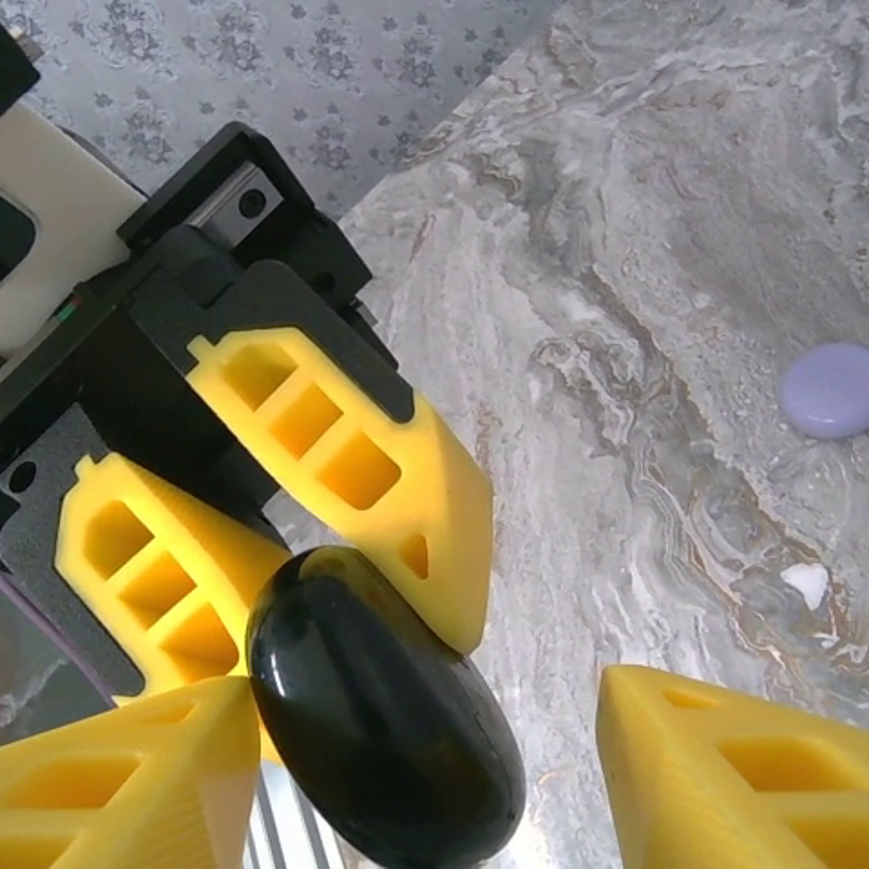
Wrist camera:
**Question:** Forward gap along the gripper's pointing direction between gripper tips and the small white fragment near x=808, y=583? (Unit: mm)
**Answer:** 198

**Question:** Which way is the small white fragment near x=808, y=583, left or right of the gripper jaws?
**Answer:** right

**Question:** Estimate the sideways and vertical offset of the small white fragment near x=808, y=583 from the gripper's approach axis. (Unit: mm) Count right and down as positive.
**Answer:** (+182, +131)

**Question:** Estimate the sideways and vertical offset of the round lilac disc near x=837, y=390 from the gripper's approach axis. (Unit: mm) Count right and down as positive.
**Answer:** (+202, +53)

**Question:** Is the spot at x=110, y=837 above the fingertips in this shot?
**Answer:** no

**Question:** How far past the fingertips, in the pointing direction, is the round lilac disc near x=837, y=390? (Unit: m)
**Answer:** 0.246

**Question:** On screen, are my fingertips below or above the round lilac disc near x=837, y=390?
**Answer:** below

